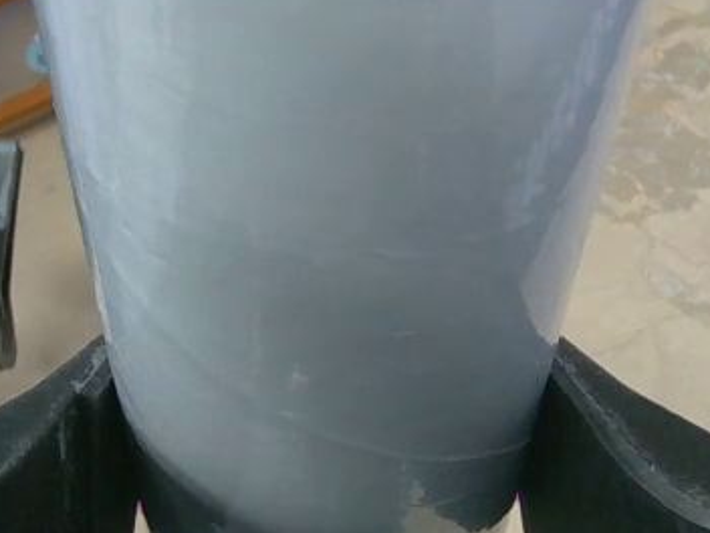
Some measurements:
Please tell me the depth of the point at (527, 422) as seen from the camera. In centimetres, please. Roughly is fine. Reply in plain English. The point at (527, 422) sits about 11 centimetres away.
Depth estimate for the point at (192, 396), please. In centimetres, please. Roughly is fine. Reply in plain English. 10 centimetres.
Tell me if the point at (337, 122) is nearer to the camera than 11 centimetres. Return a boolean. True
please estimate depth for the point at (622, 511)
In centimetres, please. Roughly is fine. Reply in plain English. Roughly 9 centimetres from the viewpoint.
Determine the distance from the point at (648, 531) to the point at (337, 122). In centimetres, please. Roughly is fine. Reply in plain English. Straight line: 5 centimetres.
